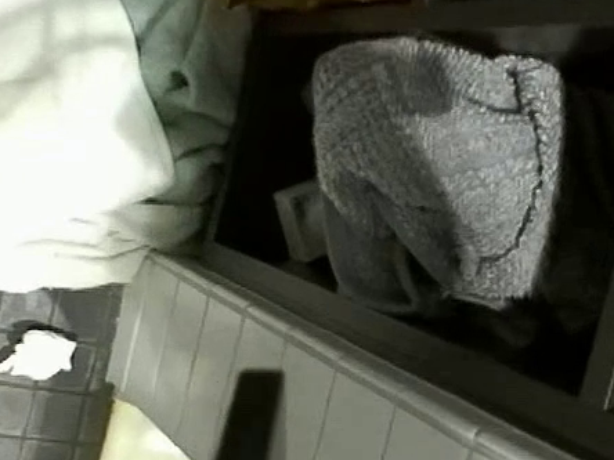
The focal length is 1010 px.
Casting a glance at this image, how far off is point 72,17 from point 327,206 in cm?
37.9

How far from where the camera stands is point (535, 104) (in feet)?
2.190

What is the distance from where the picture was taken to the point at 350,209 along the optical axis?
67.6 cm

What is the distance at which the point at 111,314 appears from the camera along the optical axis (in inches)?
41.17

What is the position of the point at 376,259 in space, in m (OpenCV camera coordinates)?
(0.049, 0.020, 0.695)

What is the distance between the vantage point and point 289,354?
2.290 ft

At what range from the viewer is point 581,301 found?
2.143ft

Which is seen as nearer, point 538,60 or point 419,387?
point 419,387

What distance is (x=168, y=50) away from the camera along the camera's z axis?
0.957 metres

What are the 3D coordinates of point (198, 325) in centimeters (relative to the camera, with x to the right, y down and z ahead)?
(-8.9, 8.0, 84.7)

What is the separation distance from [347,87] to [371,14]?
0.416 feet

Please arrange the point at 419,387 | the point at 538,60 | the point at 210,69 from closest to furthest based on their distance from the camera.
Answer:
the point at 419,387 < the point at 538,60 < the point at 210,69

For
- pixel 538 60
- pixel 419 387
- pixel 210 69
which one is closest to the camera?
pixel 419 387

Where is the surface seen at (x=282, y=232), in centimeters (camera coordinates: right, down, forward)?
(-2.0, 0.3, 89.5)

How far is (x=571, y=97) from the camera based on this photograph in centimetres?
67.6

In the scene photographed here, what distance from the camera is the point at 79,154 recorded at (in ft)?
3.132

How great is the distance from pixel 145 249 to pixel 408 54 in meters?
0.406

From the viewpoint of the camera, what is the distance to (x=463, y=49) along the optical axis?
68.8cm

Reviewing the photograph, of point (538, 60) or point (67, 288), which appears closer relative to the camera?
point (538, 60)

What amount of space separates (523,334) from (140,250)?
17.74 inches

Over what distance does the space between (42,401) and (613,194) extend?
62.6 centimetres

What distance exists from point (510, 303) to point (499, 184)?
8.2 centimetres
